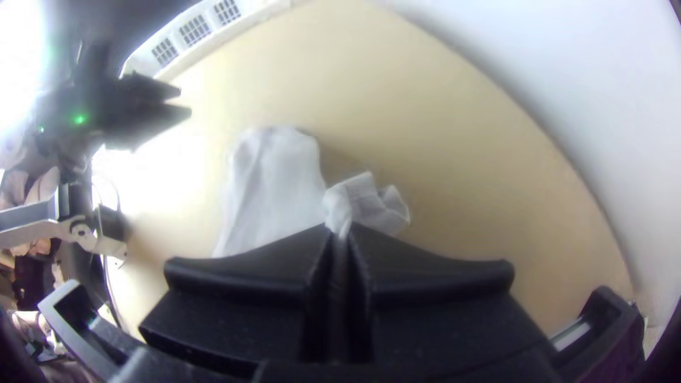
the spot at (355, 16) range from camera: 42.7 centimetres
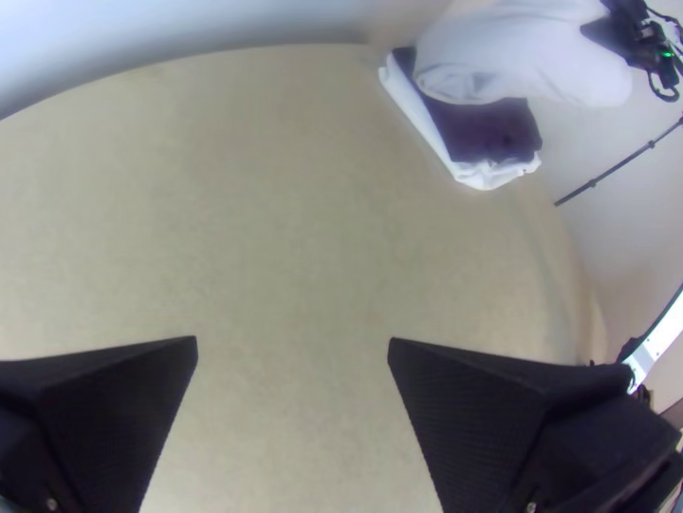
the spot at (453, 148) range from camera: 38.4 centimetres
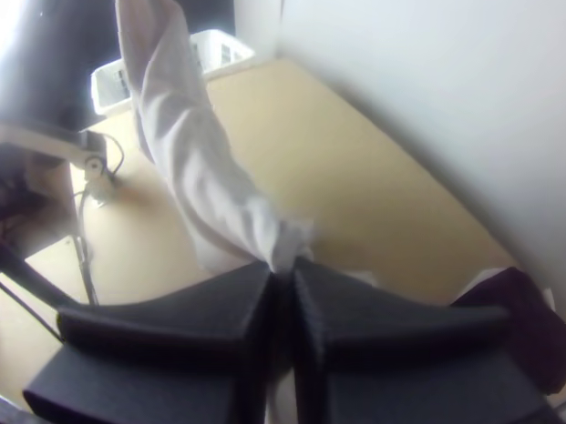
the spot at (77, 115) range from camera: 146.1 centimetres
